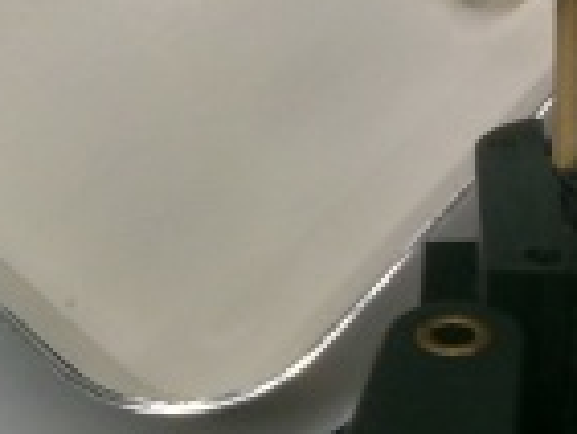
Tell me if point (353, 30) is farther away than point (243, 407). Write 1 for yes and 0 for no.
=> 1
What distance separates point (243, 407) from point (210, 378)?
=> approx 0.8 centimetres
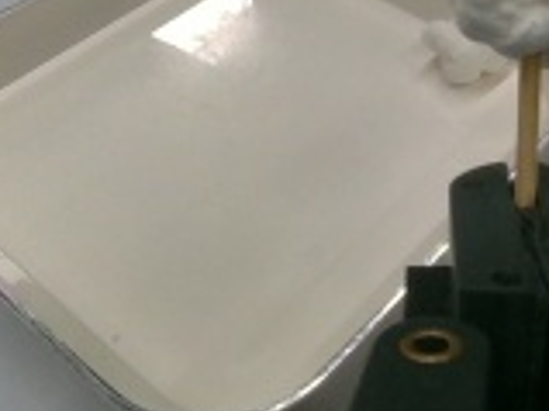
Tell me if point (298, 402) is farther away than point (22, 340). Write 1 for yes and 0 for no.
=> 0
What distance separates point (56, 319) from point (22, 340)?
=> approx 1.1 centimetres
